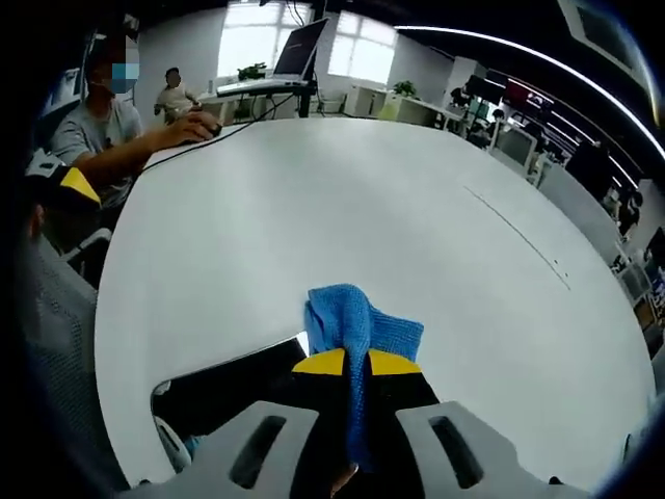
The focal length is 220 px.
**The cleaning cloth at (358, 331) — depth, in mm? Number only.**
113

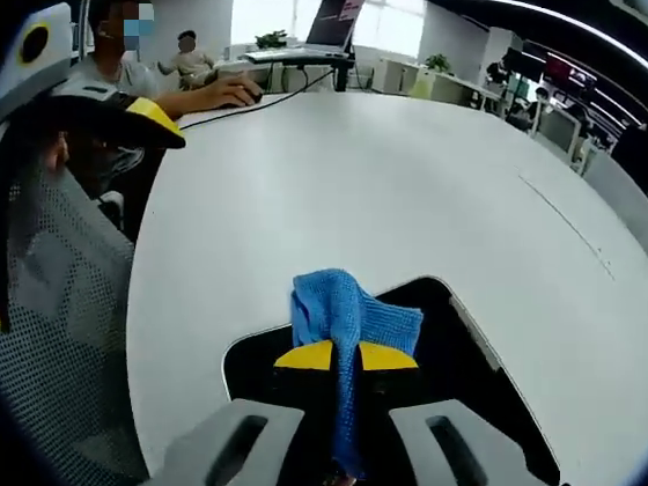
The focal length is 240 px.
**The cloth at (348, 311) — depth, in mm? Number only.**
121

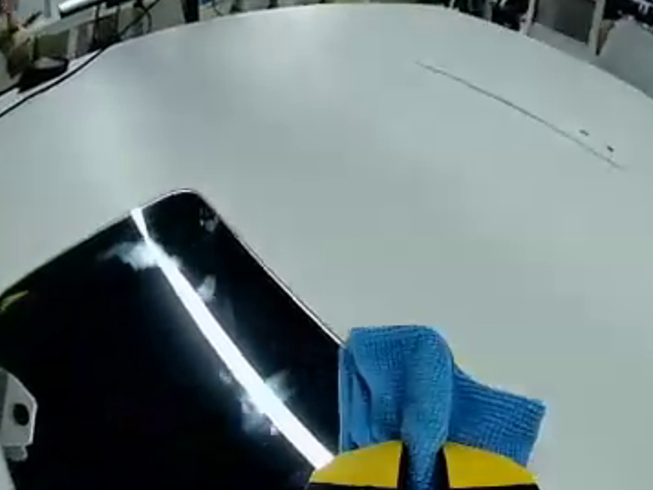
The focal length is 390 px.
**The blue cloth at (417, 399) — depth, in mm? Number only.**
107

